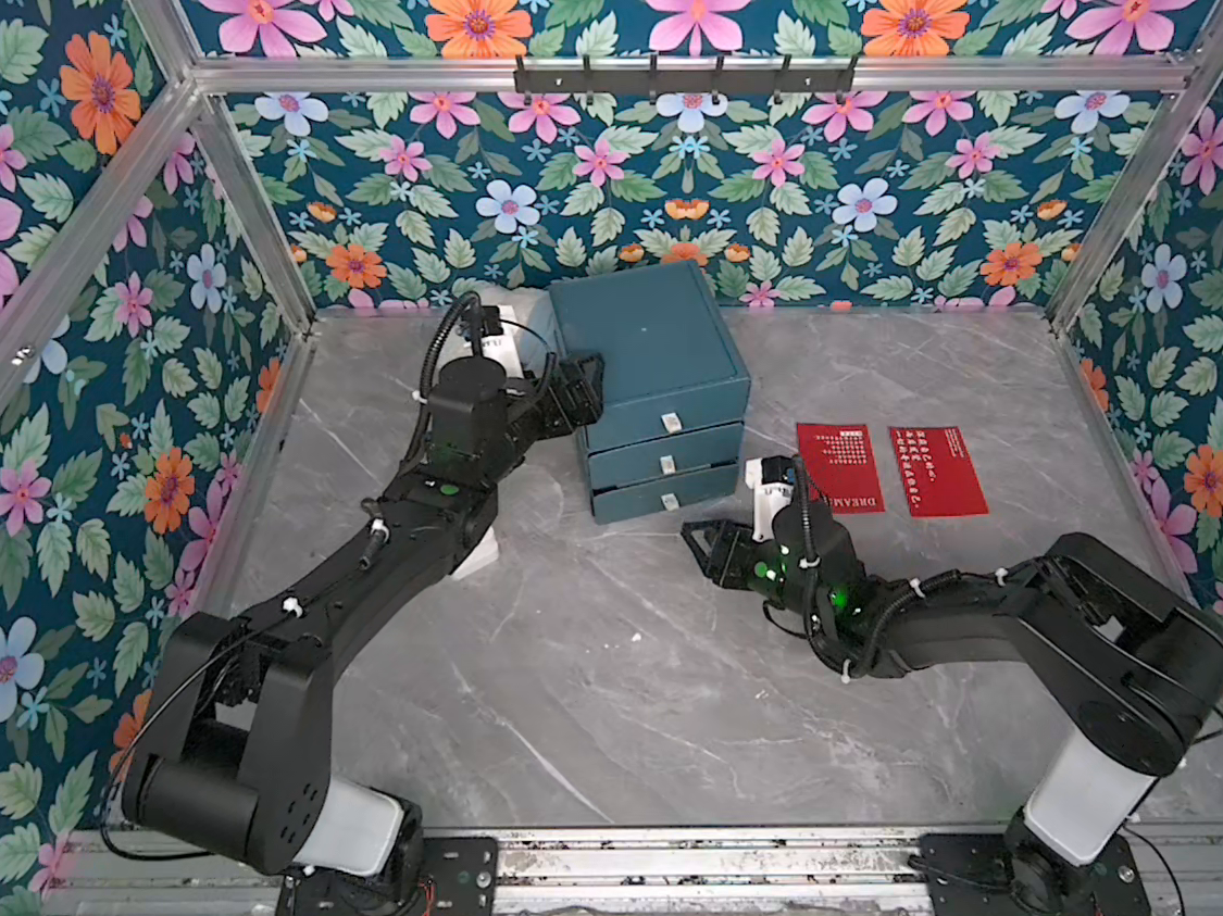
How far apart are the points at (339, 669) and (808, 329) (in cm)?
88.1
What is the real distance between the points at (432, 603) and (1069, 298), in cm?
101.5
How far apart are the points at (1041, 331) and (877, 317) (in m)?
0.248
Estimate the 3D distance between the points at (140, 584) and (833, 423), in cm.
86.4
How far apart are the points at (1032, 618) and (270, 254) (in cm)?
106.2
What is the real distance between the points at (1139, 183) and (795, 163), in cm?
45.5
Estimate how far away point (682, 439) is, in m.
0.890
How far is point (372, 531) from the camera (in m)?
0.568
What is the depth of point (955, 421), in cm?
109.9
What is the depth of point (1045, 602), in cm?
51.6
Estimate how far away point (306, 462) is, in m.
1.056
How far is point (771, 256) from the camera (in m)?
1.189
